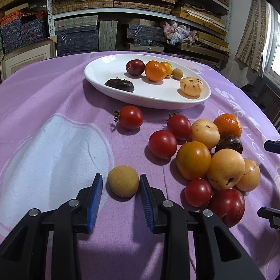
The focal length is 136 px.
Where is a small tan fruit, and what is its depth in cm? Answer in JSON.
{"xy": [123, 181], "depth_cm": 11.0}
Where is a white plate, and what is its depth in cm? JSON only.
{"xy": [98, 69], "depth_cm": 26.3}
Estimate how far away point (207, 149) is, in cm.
11.9
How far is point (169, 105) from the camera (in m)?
0.17
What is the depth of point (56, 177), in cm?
12.9
